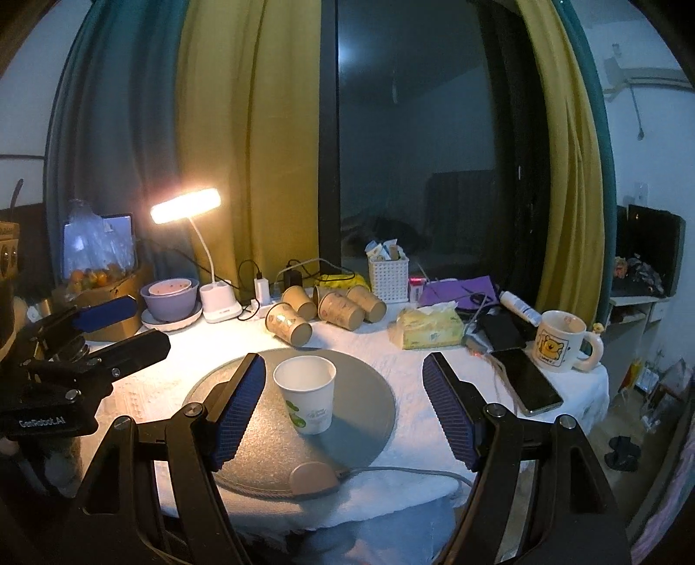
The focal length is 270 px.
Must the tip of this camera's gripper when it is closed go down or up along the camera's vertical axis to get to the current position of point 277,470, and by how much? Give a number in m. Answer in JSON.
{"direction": "down", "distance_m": 0.168}

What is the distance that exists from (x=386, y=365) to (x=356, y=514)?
27.3 cm

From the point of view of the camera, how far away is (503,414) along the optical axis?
0.223ft

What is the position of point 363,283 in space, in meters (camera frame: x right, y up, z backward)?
(0.053, 0.007, -0.705)

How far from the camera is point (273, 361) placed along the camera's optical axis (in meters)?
0.457

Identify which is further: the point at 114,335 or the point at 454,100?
the point at 454,100

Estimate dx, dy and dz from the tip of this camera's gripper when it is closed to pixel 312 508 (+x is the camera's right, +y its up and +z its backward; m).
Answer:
(-0.031, -0.184, -0.067)

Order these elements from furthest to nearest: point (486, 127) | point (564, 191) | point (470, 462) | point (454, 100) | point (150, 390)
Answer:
1. point (486, 127)
2. point (454, 100)
3. point (564, 191)
4. point (150, 390)
5. point (470, 462)

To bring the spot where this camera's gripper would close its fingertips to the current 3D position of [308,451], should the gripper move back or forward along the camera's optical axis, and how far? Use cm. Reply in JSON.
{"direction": "forward", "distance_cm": 14.0}

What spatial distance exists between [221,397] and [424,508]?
249 millimetres

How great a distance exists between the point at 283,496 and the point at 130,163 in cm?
82.7

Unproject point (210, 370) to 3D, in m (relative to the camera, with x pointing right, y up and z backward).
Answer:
(-0.237, -0.152, -0.419)

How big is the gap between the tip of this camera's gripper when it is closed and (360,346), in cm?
38.6

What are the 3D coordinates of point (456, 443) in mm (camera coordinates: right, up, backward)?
(39, -54, -74)

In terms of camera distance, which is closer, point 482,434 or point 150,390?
point 482,434

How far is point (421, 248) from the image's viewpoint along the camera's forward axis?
923 millimetres

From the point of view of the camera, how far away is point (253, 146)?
567 millimetres

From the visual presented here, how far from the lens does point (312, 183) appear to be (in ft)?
2.090

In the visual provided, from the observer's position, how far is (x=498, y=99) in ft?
2.766

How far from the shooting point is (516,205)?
928 millimetres

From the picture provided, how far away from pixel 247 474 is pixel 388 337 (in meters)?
0.378

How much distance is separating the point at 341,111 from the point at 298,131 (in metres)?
0.208

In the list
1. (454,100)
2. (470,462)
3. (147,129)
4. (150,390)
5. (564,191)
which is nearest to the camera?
(470,462)

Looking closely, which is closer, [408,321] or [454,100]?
[408,321]

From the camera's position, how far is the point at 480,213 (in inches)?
39.40

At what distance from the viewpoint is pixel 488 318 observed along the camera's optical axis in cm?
50.3

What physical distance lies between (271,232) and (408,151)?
52.8cm
